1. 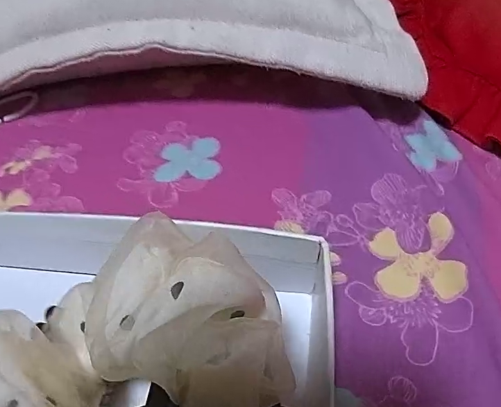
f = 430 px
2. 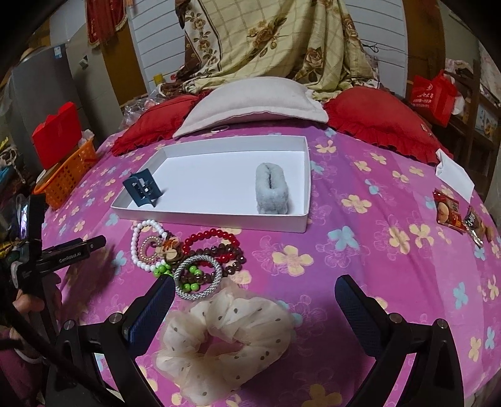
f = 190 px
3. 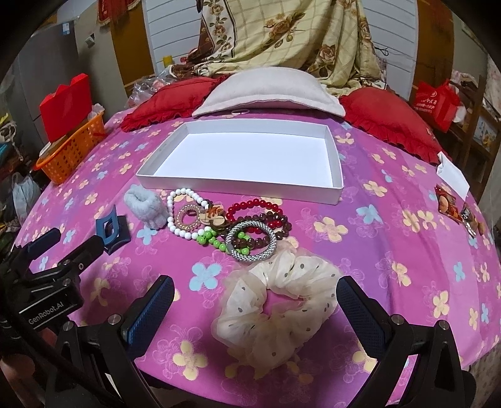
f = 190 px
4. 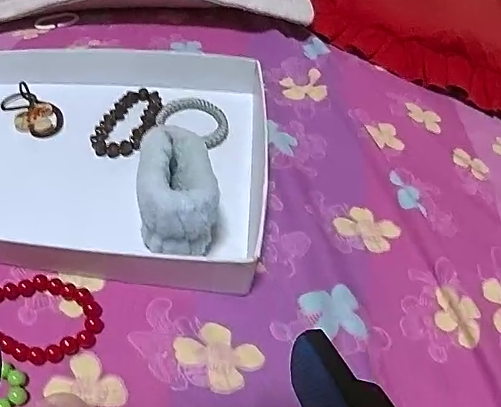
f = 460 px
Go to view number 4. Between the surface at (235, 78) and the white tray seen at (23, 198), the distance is 203mm.
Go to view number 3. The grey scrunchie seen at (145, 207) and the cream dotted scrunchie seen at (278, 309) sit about 198mm from each other.
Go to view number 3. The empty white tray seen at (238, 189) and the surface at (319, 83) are 510mm apart.
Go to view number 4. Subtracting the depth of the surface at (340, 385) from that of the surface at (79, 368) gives 120mm.
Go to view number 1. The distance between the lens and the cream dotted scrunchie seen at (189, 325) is 96mm.
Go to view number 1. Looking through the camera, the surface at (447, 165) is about 211mm away.
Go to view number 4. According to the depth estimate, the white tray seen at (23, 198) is 286mm from the camera.
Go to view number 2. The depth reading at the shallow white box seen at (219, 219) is 244mm.
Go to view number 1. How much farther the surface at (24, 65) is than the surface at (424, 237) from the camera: 60mm.
